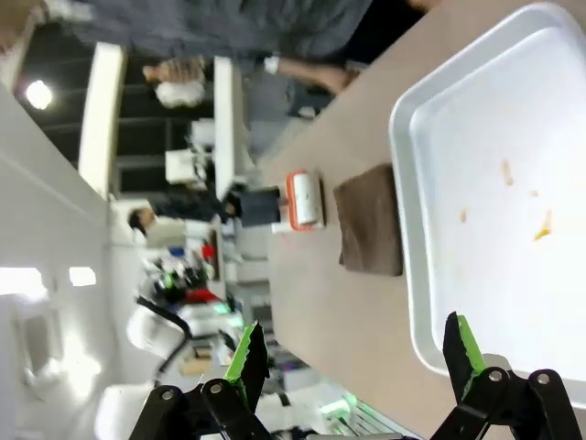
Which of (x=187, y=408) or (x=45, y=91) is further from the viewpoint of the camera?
(x=45, y=91)

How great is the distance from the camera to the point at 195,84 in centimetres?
488.1

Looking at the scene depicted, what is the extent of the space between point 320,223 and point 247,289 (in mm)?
1872

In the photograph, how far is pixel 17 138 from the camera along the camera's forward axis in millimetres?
2125

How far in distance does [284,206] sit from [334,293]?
8.42 inches

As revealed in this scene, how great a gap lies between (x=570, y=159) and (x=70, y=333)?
4.096m

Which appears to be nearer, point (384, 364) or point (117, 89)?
point (384, 364)

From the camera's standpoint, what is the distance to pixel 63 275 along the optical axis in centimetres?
312.6

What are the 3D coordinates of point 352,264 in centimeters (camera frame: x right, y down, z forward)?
(11.3, 6.1, 58.0)

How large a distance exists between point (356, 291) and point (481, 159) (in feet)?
1.105

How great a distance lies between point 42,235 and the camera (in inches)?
105.26

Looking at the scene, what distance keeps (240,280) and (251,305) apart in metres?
0.360

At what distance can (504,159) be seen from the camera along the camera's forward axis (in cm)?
28.5

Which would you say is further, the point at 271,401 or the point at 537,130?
the point at 271,401

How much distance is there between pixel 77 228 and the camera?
148.00 inches

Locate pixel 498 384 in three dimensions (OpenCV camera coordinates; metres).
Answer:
(0.057, 0.042, 0.071)

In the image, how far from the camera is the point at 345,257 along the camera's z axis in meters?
0.598

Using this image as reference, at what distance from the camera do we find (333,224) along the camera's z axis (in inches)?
25.88

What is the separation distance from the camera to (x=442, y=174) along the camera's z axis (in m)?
0.373

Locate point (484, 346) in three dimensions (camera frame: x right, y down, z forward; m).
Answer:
(0.220, 0.130, 0.313)

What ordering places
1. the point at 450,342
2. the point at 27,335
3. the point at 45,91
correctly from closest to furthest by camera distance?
the point at 450,342 → the point at 27,335 → the point at 45,91

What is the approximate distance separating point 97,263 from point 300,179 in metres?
4.848

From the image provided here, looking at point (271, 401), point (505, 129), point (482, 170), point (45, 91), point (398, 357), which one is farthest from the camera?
point (45, 91)
